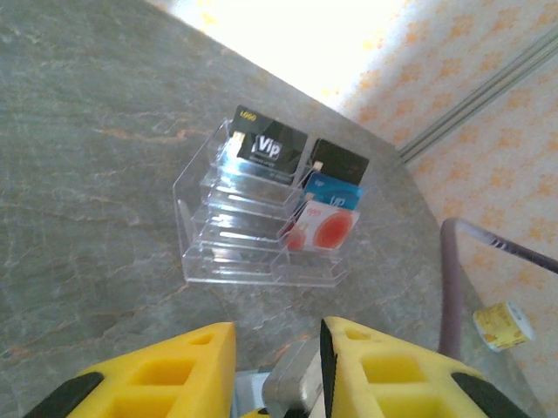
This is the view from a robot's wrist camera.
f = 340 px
Input: Depth of the blue credit card at x=324, y=189 from the viewer in inches? Round it.
Output: Roughly 14 in
Input: If we only count the gripper's forward direction, how far is the black Vip card at x=272, y=144 from the fingertips in inches? Round it.
Output: Roughly 10 in
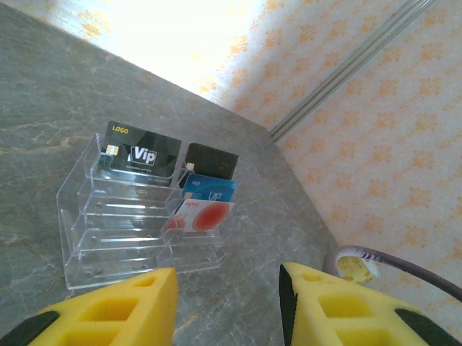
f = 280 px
Input: Depth of the thin credit card at x=204, y=187 from the viewer in inches? Round it.
Output: Roughly 14 in
